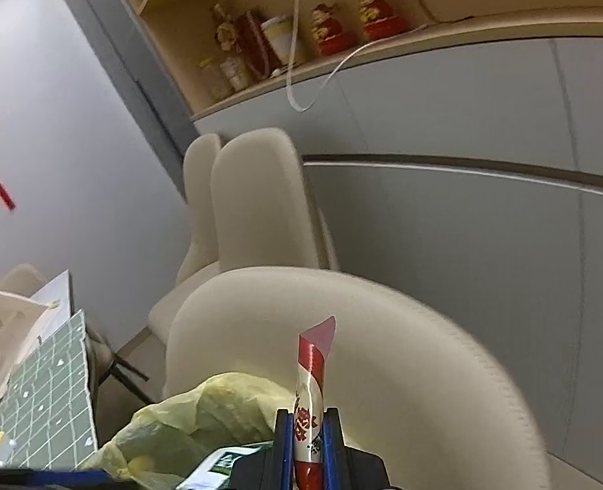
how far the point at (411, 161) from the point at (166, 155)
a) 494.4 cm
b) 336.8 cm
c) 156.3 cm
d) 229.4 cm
c
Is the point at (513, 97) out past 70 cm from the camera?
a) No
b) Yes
a
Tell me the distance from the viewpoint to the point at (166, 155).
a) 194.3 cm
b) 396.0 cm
a
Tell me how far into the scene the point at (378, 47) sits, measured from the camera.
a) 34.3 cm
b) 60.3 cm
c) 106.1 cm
b
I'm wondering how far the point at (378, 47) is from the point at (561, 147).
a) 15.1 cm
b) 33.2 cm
b
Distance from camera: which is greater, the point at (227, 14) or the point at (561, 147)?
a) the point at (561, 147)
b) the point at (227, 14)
b
